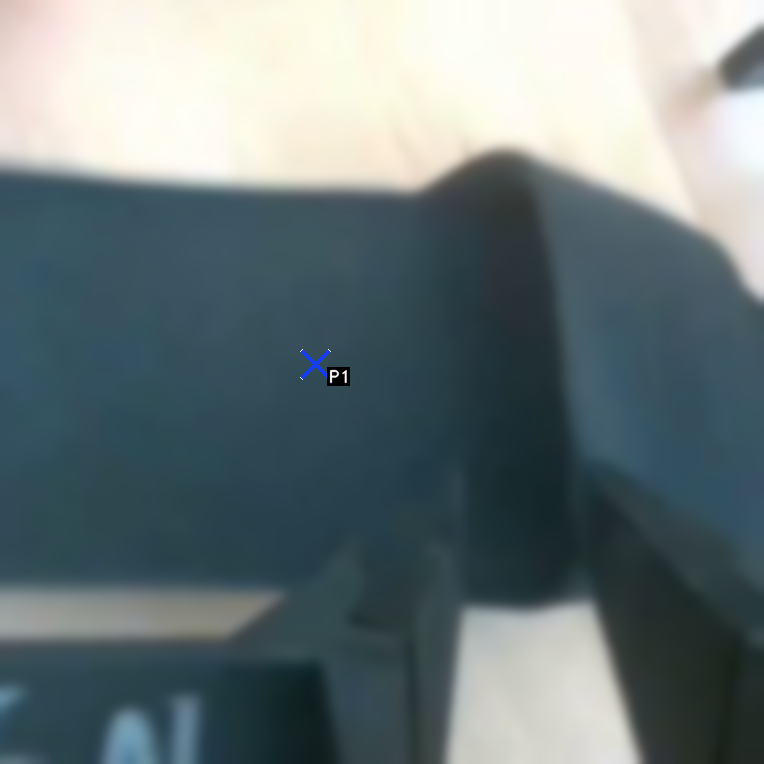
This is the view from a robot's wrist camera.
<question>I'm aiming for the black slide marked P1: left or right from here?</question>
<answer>Left</answer>
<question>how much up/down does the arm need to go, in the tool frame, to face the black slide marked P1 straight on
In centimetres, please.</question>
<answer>1.0 centimetres up</answer>
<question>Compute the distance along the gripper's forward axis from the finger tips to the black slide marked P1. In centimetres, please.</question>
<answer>3.6 centimetres</answer>
